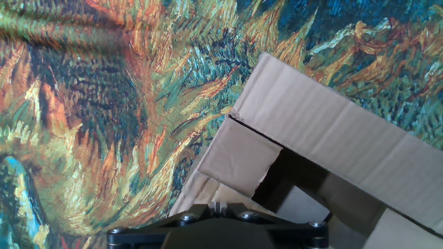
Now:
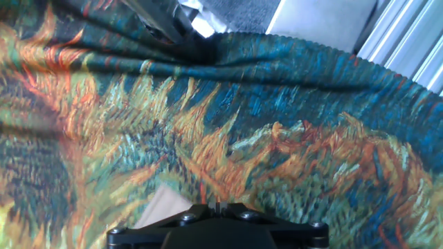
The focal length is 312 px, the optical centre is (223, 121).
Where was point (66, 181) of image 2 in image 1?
[134, 99]
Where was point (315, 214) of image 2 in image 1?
[404, 118]
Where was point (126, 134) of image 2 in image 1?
[195, 46]
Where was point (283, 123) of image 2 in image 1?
[367, 22]
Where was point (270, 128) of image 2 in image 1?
[353, 29]
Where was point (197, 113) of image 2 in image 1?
[270, 17]
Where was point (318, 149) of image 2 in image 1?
[407, 48]
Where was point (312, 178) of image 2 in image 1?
[401, 80]
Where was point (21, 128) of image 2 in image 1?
[86, 44]
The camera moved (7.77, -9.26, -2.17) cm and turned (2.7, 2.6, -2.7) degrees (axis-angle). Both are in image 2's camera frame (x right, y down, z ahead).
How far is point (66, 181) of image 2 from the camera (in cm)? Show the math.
Same point in image 1: (134, 99)
Lens distortion: small
Corrected for the turn = (134, 99) rotated by (-2.7, -2.6, 2.7) degrees = (120, 109)
Shift in y = 109 − 181 = -72 px
Pixels from centre = 109 − 121 = -12 px
Depth = (focal length × move down − pixels from centre × move ahead) ÷ shift = (312 × (-9.26) − (-12) × (-2.17)) ÷ (-72) = (-2889.12 − 26.04) ÷ (-72) = -2915.16 ÷ (-72) = 40.5 cm
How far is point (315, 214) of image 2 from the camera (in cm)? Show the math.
Same point in image 1: (404, 118)
Lens distortion: small
Corrected for the turn = (404, 118) rotated by (-2.7, -2.6, 2.7) degrees = (385, 141)
Shift in y = 141 − 214 = -73 px
Pixels from centre = 141 − 121 = 20 px
Depth = (focal length × move down − pixels from centre × move ahead) ÷ shift = (312 × (-9.26) − 20 × (-2.17)) ÷ (-73) = (-2889.12 − (-43.4)) ÷ (-73) = -2845.72 ÷ (-73) = 39.0 cm
